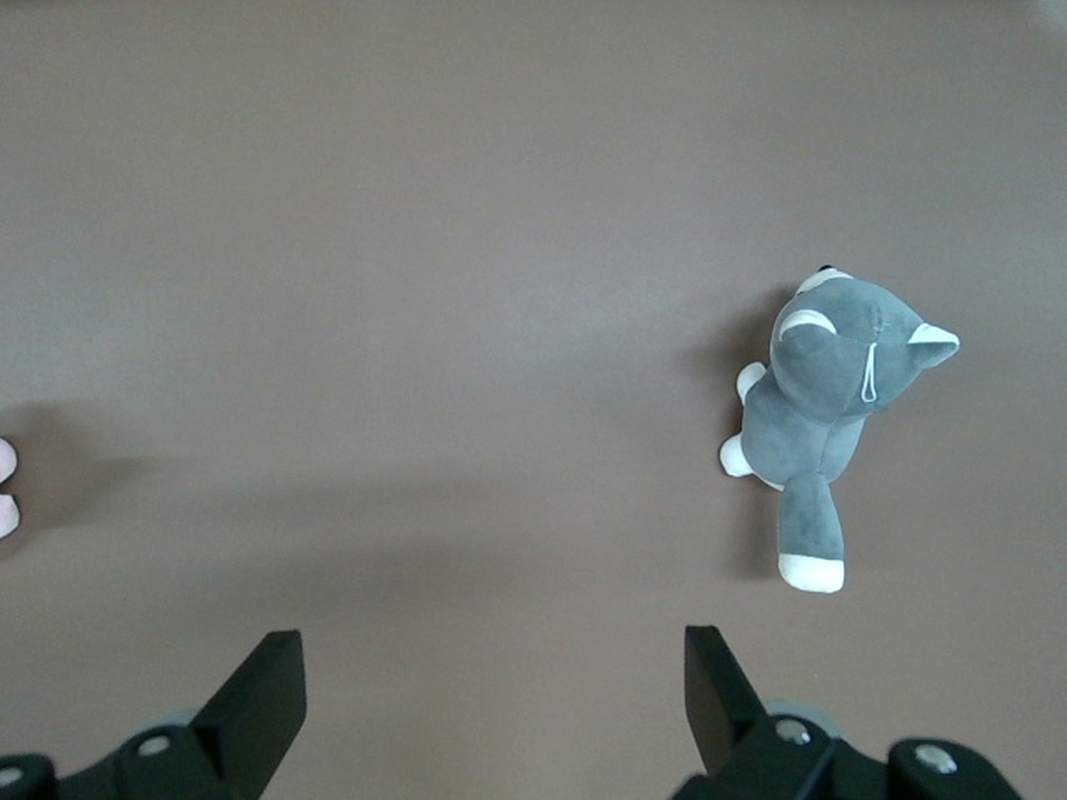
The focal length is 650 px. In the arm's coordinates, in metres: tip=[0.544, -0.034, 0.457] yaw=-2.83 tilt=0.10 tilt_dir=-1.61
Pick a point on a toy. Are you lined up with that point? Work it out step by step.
Toy: pixel (851, 345)
Going straight down, the gripper lands at: (506, 452)
Error right in the picture ≈ 0.263 m
Error up in the picture ≈ 0.093 m
Picture right, in the arm's axes = (cos(yaw), sin(yaw)) = (cos(-2.83), sin(-2.83)) = (-0.952, -0.307)
Picture up, in the arm's axes = (-sin(yaw), cos(yaw)) = (0.307, -0.952)
Move = error right × picture right + error up × picture up = 0.263 × (-0.952, -0.307) + 0.093 × (0.307, -0.952) = (-0.222, -0.169) m
New position = tip + move = (0.544, -0.034) + (-0.222, -0.169) = (0.322, -0.203) m
Distance to move = √((-0.222)² + (-0.169)²) = 0.279 m
Lined up (within 0.02 m)? 0.279 ≥ 0.02, so no
